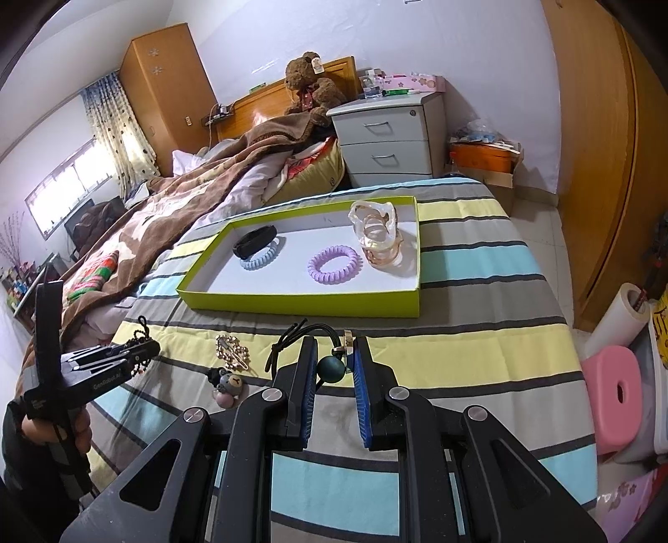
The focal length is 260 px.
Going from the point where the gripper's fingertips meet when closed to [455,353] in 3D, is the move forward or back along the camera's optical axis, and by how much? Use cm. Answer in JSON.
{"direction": "forward", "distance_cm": 4.0}

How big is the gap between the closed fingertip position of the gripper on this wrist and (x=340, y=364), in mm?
12

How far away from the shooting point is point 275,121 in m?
1.056

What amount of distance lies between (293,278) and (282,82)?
5.434ft

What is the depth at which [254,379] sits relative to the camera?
0.201 meters

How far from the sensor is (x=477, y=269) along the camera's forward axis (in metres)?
0.217

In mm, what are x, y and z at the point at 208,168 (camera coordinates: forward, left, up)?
(1229, 693, 626)

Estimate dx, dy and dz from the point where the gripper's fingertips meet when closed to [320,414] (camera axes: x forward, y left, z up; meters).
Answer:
(0.037, 0.010, -0.059)

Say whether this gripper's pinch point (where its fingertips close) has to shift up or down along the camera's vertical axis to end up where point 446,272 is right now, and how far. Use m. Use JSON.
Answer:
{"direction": "up", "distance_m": 0.044}

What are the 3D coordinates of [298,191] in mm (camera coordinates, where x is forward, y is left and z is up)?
(939, 130, 342)

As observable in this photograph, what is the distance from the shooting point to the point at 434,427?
6.1 cm

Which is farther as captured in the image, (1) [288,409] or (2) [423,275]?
(2) [423,275]

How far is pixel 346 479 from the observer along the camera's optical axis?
127 millimetres

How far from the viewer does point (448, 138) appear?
40.72 inches

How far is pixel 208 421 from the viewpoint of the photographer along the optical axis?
66mm

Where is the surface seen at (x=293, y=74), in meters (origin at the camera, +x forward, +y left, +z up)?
(0.948, 0.191, 1.005)

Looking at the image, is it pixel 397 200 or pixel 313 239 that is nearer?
pixel 397 200

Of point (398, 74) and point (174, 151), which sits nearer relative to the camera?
point (398, 74)

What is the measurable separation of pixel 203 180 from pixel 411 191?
118.3 centimetres

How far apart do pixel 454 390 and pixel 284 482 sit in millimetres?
132

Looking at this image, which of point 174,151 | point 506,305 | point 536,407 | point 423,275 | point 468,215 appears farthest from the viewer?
point 174,151

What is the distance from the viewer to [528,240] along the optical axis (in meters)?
0.857

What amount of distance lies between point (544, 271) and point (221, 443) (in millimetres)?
1076

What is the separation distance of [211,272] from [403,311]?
26.6 centimetres

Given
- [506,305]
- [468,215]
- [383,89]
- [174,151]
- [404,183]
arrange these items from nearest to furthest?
1. [506,305]
2. [468,215]
3. [404,183]
4. [383,89]
5. [174,151]

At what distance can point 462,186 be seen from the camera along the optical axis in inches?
13.15

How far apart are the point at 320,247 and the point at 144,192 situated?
261.5 centimetres
